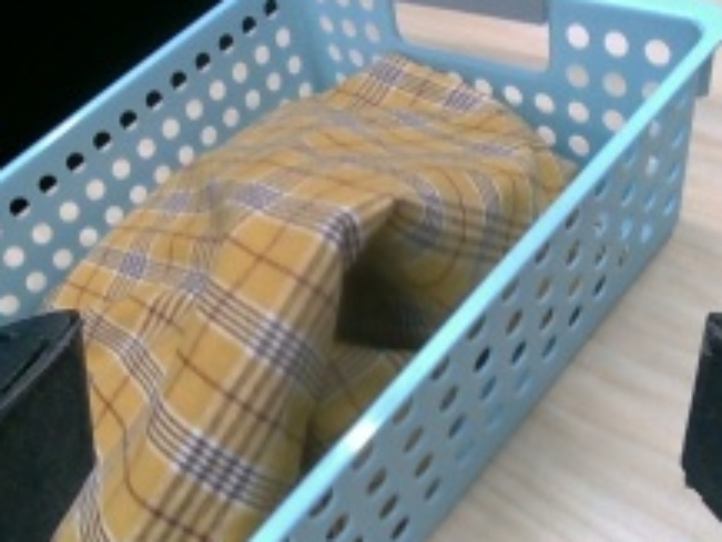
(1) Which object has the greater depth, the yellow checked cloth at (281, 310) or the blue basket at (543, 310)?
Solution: the blue basket
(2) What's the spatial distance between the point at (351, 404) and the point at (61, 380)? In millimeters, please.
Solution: 133 millimeters
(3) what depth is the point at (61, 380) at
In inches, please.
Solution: 3.2 inches
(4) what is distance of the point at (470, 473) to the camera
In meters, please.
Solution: 0.229 meters
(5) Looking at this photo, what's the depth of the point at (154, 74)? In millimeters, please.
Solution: 320 millimeters
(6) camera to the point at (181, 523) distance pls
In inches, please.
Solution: 6.4 inches
